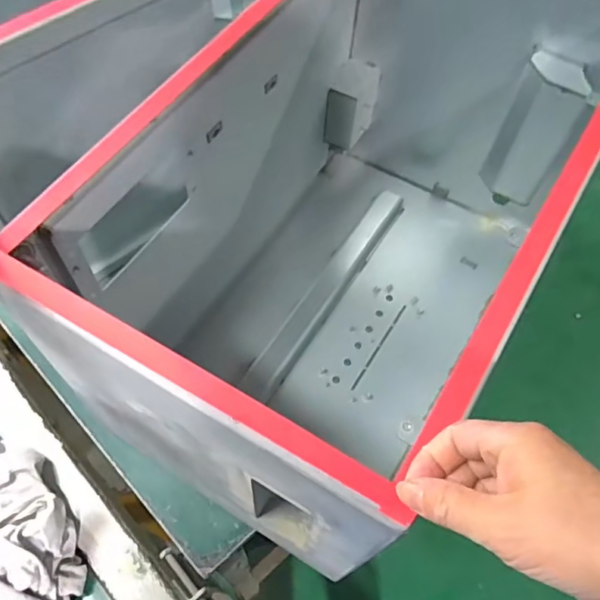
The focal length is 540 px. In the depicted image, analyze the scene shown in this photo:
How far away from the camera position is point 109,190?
1.344 ft

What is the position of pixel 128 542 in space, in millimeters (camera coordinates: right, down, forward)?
(-176, 249, 513)

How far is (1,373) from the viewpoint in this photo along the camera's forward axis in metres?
0.612

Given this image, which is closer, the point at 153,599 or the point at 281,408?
the point at 153,599

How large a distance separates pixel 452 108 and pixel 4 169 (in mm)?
529

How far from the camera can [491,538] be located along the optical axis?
0.212 metres

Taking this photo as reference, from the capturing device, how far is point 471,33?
2.098 ft

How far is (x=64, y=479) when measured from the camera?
0.544 metres

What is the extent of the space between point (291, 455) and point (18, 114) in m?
0.419

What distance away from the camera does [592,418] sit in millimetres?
1365

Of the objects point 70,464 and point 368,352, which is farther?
point 368,352

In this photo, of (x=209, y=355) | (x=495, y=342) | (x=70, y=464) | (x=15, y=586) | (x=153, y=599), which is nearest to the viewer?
(x=495, y=342)

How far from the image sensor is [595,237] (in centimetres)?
162.2

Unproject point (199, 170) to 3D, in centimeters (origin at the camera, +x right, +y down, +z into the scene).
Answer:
(-9.3, -11.5, 50.6)

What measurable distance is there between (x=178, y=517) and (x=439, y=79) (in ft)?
1.988

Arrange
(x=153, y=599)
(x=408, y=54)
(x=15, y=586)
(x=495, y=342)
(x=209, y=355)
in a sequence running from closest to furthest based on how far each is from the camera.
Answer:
1. (x=495, y=342)
2. (x=15, y=586)
3. (x=153, y=599)
4. (x=209, y=355)
5. (x=408, y=54)

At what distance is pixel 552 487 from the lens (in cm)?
20.6

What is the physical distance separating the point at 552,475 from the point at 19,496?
49.4cm

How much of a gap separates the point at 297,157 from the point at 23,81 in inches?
13.01

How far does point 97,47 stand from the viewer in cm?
52.7

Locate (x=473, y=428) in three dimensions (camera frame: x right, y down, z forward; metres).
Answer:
(0.081, 0.062, 0.249)

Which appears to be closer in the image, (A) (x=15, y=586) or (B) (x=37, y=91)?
(A) (x=15, y=586)

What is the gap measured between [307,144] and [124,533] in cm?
51.9
